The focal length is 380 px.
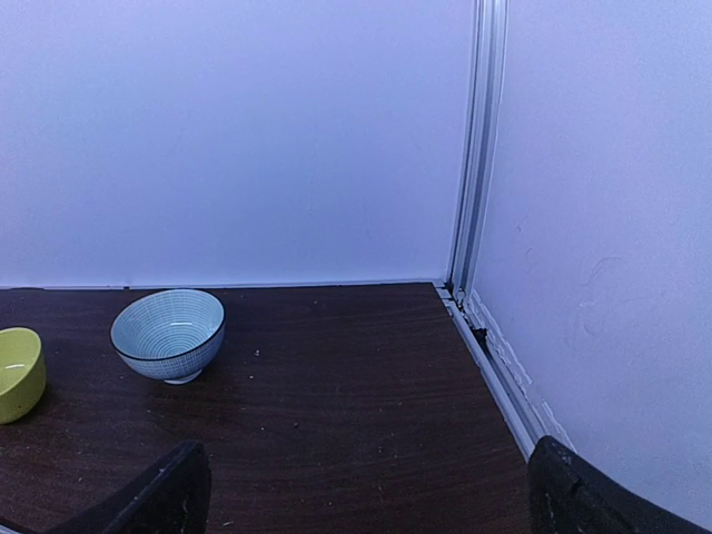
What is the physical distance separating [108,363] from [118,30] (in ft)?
1.281

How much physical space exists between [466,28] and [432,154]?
171mm

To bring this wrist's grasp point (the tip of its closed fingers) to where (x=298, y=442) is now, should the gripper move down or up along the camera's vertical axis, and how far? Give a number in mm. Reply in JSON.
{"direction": "down", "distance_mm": 85}

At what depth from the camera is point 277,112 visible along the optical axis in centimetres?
41.4

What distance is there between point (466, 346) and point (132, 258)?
17.79 inches

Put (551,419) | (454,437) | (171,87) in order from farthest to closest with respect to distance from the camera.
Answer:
(171,87)
(551,419)
(454,437)

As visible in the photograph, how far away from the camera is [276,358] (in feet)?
1.184

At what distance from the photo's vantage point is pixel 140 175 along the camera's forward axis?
0.419m

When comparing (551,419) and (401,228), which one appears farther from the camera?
(401,228)

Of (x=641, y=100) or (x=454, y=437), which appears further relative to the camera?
(x=454, y=437)

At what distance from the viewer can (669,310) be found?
0.633 feet

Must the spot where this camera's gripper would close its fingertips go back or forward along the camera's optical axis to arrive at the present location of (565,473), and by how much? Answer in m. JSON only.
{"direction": "back", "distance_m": 0.022}

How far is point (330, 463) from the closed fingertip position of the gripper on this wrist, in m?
0.191

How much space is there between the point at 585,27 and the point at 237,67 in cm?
36.6

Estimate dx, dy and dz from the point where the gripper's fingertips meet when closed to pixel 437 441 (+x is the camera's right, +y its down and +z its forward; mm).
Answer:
(60, 87, 184)

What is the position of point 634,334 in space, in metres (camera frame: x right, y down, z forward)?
(0.202, 0.052, 0.226)

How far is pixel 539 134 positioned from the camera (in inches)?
13.33

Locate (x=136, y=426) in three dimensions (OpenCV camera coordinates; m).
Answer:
(-0.193, 0.139, 0.263)

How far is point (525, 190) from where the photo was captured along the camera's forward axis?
37.5 cm

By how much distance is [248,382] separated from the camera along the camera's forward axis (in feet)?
1.079

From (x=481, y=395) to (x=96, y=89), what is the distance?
1.846 ft

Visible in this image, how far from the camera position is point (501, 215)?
17.03 inches

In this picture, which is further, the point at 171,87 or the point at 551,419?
the point at 171,87

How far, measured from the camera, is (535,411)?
13.62 inches

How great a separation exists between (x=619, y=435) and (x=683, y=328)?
0.106 metres

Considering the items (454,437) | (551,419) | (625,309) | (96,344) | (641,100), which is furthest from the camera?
(96,344)

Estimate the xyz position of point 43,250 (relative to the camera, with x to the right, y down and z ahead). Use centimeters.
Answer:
(-48.8, -2.1, 43.7)
